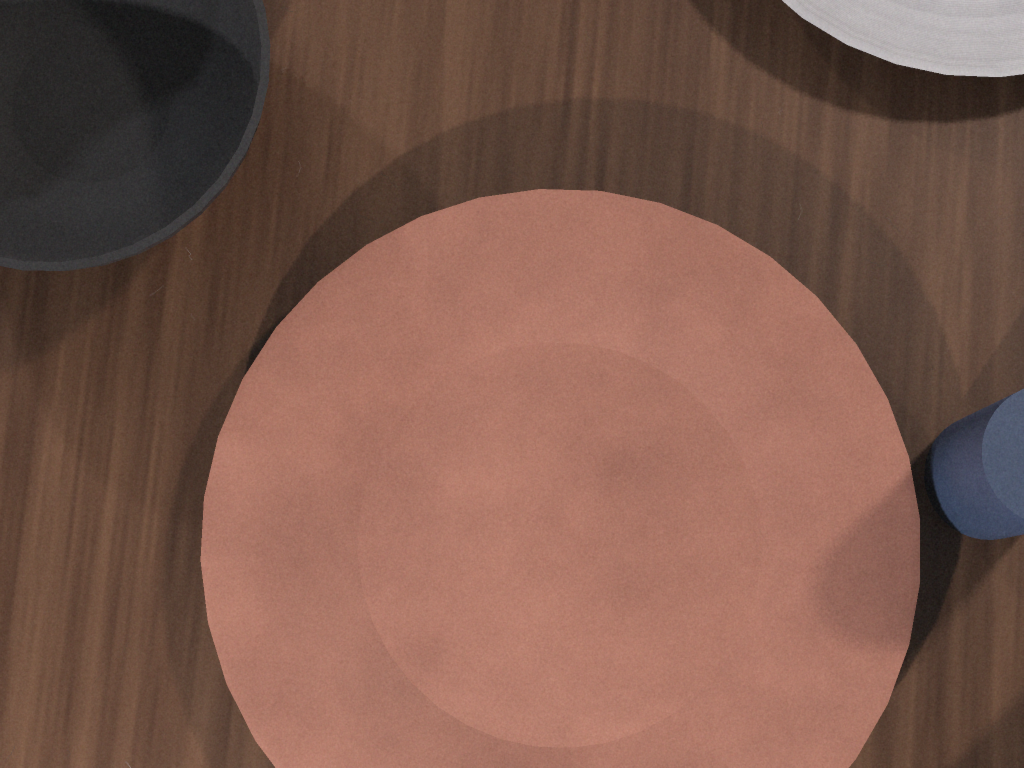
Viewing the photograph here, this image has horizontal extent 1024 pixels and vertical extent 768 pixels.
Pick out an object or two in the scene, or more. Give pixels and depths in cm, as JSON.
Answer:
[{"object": "plate", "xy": [560, 505], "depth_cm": 60.9}]

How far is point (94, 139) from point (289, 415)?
0.12 meters

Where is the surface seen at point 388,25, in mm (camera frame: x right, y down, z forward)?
(-45, -131, 638)

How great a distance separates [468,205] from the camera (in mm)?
609

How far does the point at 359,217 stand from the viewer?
628 millimetres

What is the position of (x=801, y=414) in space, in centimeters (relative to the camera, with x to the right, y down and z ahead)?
(10.0, 1.1, 60.6)

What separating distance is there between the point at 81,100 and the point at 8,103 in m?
0.03

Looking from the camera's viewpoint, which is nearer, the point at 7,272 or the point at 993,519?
the point at 993,519

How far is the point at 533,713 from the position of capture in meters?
0.60

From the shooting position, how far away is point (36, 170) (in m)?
0.63

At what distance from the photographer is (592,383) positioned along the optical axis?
61.5cm

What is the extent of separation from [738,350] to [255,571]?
18.3 cm

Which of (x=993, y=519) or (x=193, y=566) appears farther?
(x=193, y=566)

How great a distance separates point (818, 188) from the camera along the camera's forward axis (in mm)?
629

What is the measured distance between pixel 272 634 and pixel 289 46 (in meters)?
0.21

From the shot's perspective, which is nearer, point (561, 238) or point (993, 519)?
point (993, 519)

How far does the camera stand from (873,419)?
59.9cm

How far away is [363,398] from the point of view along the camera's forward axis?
610mm
